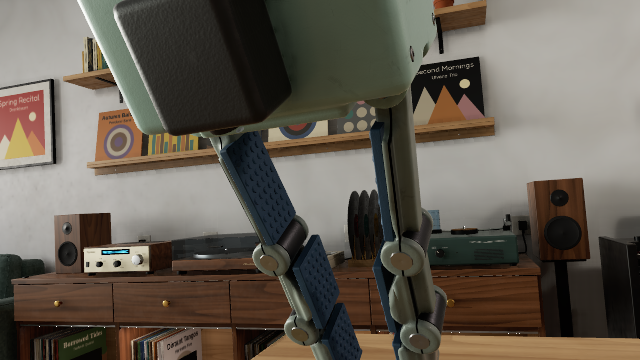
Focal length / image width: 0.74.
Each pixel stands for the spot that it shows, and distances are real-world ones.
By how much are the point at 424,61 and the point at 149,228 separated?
67.62 inches

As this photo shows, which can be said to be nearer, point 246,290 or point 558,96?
point 246,290

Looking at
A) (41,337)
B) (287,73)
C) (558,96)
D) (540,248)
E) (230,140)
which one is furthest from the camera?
(41,337)

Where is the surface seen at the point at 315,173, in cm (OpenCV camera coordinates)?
(-2.3, -3.2, 237.6)

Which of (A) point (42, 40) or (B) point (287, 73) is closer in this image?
(B) point (287, 73)

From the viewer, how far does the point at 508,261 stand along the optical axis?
1.688 m

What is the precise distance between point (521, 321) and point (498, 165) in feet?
2.455

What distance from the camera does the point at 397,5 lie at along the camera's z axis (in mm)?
116

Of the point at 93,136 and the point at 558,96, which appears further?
the point at 93,136

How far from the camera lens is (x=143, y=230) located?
2667 mm

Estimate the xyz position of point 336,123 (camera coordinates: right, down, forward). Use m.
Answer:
(0.082, -0.280, 2.354)

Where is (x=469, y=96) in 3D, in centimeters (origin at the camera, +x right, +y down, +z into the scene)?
(67.2, -37.5, 213.4)

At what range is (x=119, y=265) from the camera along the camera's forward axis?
85.85 inches

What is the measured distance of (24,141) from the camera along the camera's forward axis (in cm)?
292.6

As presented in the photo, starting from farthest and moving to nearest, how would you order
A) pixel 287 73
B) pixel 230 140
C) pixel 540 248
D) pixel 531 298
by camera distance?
1. pixel 540 248
2. pixel 531 298
3. pixel 230 140
4. pixel 287 73

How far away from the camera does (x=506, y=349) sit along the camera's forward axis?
0.449 m

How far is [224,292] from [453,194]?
1101 millimetres

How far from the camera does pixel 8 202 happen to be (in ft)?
9.760

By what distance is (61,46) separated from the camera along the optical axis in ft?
9.509

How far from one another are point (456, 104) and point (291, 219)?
81.54 inches

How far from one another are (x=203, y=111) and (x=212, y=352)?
2584 millimetres

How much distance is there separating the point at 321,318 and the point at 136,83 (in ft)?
0.395

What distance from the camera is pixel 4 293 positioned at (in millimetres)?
2602
